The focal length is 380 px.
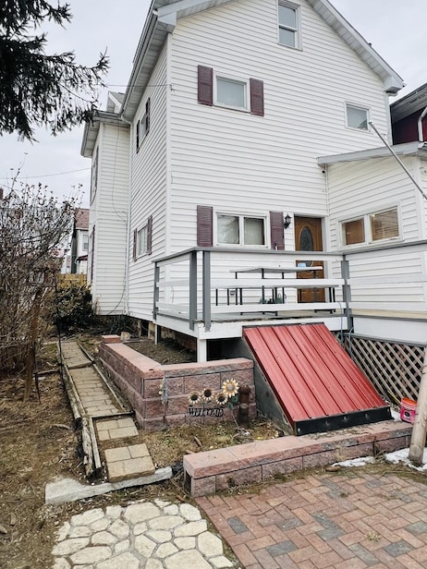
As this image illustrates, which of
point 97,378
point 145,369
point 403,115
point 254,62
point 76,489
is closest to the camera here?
point 76,489

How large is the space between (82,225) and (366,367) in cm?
2351

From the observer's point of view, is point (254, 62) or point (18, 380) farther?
point (254, 62)

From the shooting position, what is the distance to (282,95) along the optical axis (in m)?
9.01

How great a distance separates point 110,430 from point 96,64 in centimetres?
484

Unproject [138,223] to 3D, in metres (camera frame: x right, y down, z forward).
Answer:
(-2.17, -1.77, 10.85)

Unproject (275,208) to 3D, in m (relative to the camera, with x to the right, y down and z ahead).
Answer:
(1.44, -1.79, 8.73)

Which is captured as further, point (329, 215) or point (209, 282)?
point (329, 215)

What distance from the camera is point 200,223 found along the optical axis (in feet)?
26.2

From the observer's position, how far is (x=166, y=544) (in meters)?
2.79

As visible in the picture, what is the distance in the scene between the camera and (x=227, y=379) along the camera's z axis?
4760 millimetres

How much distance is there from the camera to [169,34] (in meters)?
7.87

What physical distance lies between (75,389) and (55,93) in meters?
4.28

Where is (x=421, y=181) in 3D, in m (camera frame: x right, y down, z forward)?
(4.08, -2.04, 7.36)

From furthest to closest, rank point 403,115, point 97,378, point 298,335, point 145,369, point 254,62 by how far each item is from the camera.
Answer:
point 403,115, point 254,62, point 97,378, point 298,335, point 145,369

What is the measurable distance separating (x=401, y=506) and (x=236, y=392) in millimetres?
1931

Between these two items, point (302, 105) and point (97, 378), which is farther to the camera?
point (302, 105)

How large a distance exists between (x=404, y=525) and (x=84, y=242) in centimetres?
2803

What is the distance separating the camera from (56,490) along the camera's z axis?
3.33 m

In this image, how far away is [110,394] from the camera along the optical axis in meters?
5.62

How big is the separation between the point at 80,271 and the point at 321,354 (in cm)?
2478

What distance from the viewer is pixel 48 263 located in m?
5.86

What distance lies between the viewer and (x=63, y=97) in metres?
5.14
